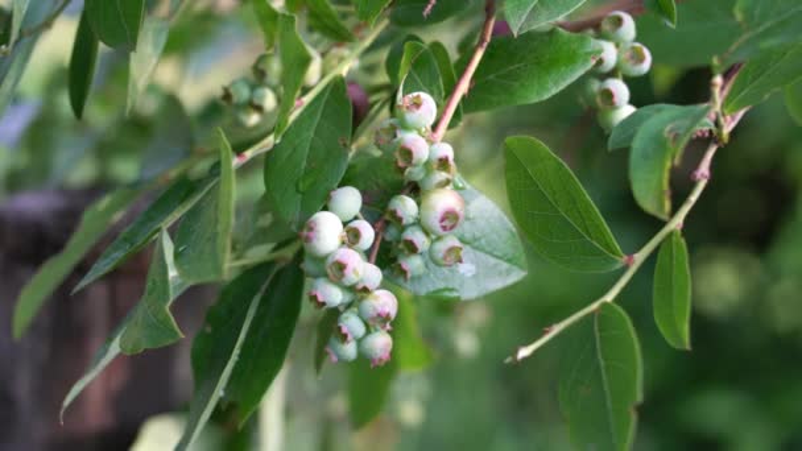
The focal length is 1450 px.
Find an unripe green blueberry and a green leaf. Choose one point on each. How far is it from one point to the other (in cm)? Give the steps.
Unripe green blueberry: pixel (442, 211), depth ~ 32.8 cm
Green leaf: pixel (265, 342), depth ~ 36.9 cm
Offset in the image plane ~ 5.5 cm
Depth offset = 36.9 - 32.8 = 4.1 cm
Straight-line distance = sqrt(offset in the image plane**2 + depth offset**2) = sqrt(5.5**2 + 4.1**2) = 6.9 cm
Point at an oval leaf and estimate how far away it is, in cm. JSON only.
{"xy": [557, 209], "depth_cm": 35.7}
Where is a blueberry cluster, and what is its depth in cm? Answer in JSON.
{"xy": [431, 193], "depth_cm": 33.1}
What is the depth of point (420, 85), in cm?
35.1
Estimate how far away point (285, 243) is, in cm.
38.5
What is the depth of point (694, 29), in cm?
40.7
